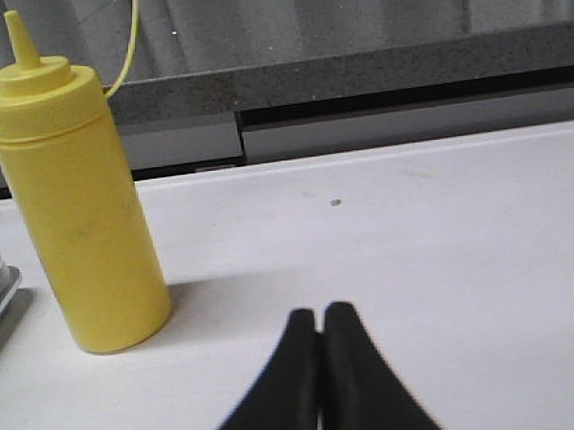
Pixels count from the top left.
[request] Should you shift left or right to be lined up with the bottle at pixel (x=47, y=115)?
[reply] Left
[request] If the hand keeps moving straight where it points, how far until the fingertips are level with the bottle?
[reply] 205 mm
